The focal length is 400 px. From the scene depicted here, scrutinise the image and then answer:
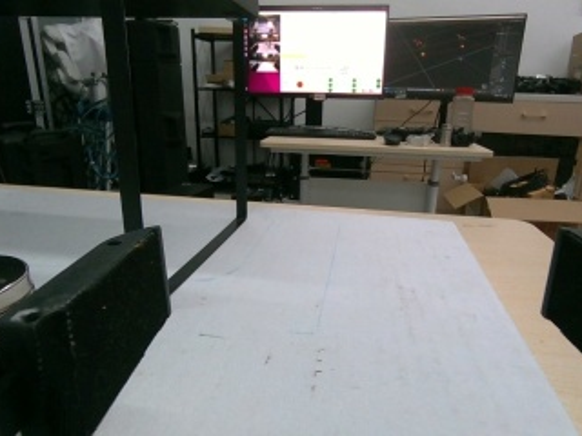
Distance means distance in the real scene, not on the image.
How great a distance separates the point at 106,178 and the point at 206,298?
7.537ft

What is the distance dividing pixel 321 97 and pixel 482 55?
2.156ft

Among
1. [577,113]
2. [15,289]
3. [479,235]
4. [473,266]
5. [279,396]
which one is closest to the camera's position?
[15,289]

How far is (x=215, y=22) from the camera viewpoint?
3018mm

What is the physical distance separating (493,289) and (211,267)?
22.7 centimetres

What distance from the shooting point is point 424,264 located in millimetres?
327

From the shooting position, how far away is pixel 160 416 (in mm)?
174

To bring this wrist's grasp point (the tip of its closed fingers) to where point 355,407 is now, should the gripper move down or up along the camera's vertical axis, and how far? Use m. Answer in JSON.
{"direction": "down", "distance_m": 0.080}

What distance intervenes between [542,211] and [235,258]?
184.9 cm

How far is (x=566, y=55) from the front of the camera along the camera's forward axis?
8.412ft

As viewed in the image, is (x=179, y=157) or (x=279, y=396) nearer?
(x=279, y=396)

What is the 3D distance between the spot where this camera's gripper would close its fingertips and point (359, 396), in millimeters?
108

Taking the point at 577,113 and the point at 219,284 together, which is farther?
the point at 577,113

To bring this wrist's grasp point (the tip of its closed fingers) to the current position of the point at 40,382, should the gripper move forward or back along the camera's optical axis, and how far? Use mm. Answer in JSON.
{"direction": "back", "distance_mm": 56}

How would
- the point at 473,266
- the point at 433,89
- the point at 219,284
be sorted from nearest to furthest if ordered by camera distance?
the point at 219,284 < the point at 473,266 < the point at 433,89

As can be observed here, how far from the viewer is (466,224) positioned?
47.6 cm

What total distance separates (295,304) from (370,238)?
14.7 cm

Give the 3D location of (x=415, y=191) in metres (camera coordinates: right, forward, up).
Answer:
(0.571, 1.772, 0.121)

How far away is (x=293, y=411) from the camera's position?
176 mm

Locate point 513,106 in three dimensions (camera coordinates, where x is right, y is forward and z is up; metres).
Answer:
(1.310, 2.227, 0.659)

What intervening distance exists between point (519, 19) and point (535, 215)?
0.826 m

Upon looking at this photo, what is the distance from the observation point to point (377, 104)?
8.050 feet

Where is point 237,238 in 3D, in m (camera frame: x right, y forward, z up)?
(-0.050, 0.383, -0.020)

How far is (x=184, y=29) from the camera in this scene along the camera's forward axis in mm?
3036

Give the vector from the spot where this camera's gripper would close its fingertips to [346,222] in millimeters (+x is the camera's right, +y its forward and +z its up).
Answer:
(44, 318, 1)

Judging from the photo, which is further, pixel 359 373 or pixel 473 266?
pixel 473 266

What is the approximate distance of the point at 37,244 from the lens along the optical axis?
362 millimetres
